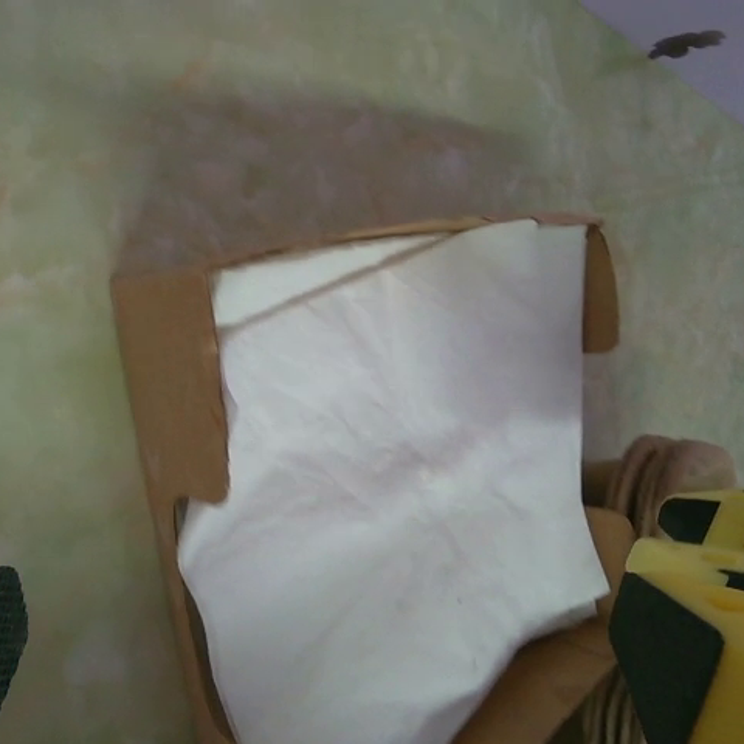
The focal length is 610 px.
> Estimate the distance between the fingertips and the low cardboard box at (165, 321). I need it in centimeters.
Around 9.0 cm.
